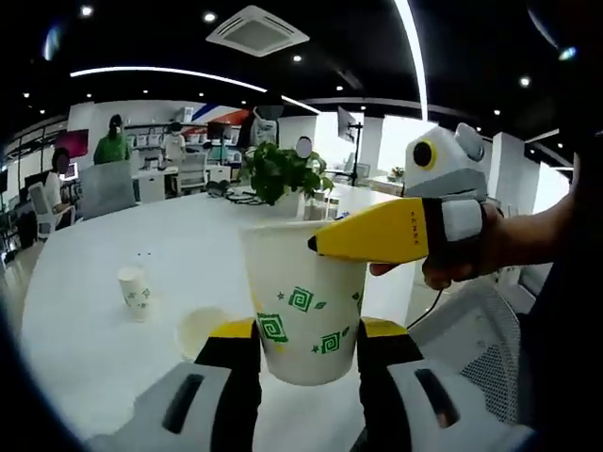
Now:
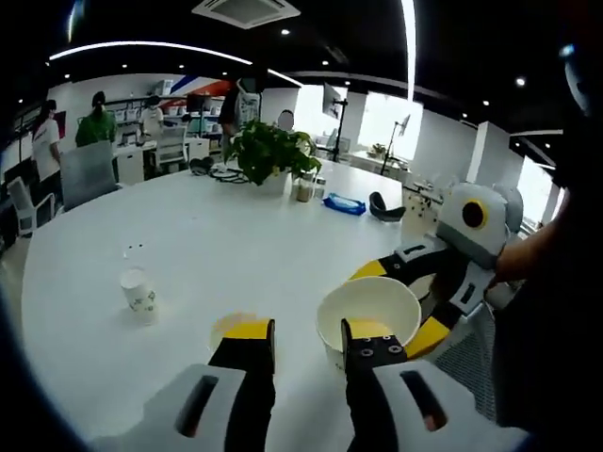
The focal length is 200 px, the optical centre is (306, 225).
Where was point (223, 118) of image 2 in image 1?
[240, 143]
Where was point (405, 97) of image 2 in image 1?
[420, 117]
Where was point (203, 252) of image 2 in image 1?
[207, 263]
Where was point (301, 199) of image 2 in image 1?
[313, 219]
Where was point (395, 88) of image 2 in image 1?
[409, 110]
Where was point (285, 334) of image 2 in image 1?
hidden
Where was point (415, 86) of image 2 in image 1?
[428, 105]
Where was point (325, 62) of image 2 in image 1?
[339, 88]
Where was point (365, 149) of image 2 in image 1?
[385, 174]
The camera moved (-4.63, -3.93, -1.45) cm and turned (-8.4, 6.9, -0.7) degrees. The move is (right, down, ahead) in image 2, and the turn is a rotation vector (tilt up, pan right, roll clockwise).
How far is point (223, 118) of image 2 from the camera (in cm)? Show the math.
Same point in image 1: (240, 143)
Lens distortion: too large to triangulate
Depth by eye ≈ 131.0 cm
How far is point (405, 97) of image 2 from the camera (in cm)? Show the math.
Same point in image 1: (420, 117)
Lens distortion: too large to triangulate
Depth by eye ≈ 412.1 cm
